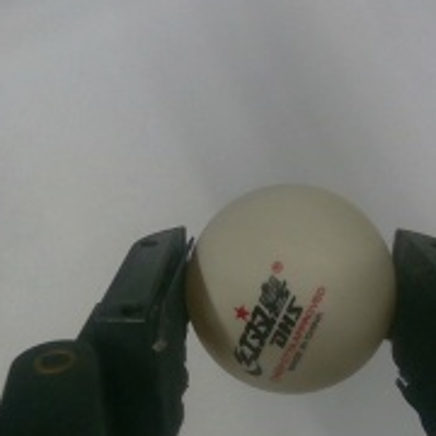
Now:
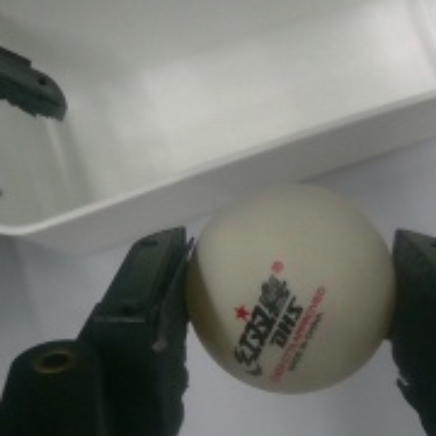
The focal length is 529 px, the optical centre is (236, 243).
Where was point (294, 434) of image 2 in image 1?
[128, 129]
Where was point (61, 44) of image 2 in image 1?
out of view
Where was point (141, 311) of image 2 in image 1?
on the gripper
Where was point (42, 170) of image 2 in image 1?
out of view
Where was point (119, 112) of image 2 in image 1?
out of view
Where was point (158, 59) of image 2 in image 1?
out of view
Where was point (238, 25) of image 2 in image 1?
out of view
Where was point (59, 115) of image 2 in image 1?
out of view
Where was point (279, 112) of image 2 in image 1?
out of view
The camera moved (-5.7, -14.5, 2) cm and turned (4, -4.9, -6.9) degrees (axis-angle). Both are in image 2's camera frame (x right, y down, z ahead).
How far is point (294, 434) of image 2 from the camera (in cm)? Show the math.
Same point in image 1: (128, 129)
Lens distortion: small
Without the rotation = (128, 129) rotated by (-4, 4.9, 6.9) degrees = (187, 159)
Disparity in y = 159 − 434 = -275 px
Pixels from centre = 159 − 243 = -84 px
Depth = (focal length × move down − pixels from centre × move ahead) / disparity = (529 × (-14.5) − (-84) × 2) / (-275) = (-7670.5 − (-168)) / (-275) = -7502.5 / (-275) = 27.3 cm
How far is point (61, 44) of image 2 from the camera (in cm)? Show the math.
Same point in image 1: out of view, so can't triangulate
Estimated depth ≈ 24.6 cm
